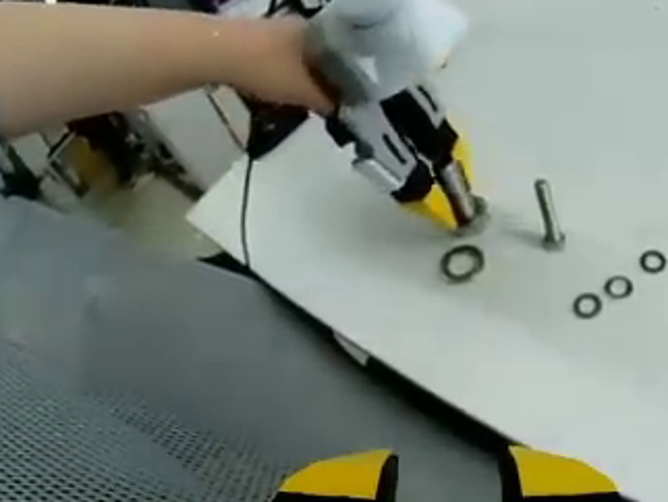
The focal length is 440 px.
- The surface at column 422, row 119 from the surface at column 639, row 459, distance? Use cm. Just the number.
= 26.9
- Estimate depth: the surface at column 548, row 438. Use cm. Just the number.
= 20.9
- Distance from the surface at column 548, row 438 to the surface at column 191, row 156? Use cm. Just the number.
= 254.6
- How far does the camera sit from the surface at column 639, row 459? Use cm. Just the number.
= 17.0
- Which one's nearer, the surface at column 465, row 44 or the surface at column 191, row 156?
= surface at column 465, row 44
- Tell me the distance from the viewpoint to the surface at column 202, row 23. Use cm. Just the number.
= 24.4
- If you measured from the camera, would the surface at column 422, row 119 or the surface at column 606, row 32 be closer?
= surface at column 422, row 119
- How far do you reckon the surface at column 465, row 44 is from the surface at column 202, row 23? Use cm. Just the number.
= 46.4
